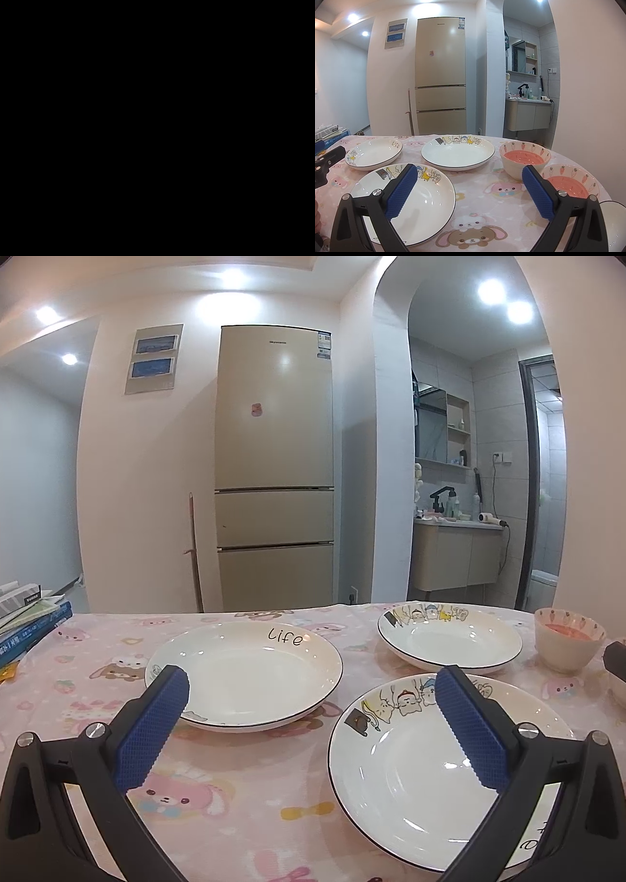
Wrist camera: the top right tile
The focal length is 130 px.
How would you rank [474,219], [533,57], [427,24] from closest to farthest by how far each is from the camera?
[474,219] → [427,24] → [533,57]

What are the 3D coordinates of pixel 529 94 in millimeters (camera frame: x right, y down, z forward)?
(992, -546, 1980)

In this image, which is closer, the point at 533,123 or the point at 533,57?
the point at 533,123

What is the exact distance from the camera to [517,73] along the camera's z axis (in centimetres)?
190.2

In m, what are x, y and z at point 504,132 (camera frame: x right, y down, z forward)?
(0.567, 0.114, 2.099)

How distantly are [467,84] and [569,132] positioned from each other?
158.6cm

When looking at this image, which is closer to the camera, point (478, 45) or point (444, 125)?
point (444, 125)

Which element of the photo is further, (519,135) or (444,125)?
(519,135)

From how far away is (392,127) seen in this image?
1.669 m

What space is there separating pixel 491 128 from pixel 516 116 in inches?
14.53

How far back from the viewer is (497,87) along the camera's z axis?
56.89 inches

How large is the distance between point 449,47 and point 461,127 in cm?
86.4

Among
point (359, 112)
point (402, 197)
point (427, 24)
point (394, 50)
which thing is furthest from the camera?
point (359, 112)

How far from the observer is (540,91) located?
196.7 centimetres

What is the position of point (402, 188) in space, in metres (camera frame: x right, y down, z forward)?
(-0.048, 0.044, 0.074)

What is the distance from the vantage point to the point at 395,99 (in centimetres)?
158.1

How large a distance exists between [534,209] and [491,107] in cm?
138.3

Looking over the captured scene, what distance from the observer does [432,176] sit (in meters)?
0.244

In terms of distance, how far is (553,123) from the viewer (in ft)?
6.127

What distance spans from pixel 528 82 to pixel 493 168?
6.936ft

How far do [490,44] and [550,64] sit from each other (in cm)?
123.3

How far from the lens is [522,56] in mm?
1800

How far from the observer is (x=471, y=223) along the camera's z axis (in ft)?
0.514
